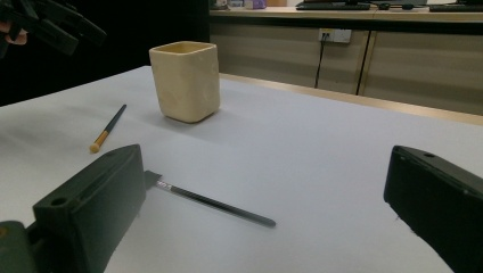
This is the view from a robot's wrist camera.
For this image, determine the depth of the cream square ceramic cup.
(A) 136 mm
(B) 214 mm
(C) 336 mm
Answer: (C) 336 mm
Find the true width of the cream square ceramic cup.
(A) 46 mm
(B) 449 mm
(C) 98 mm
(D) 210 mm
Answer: (C) 98 mm
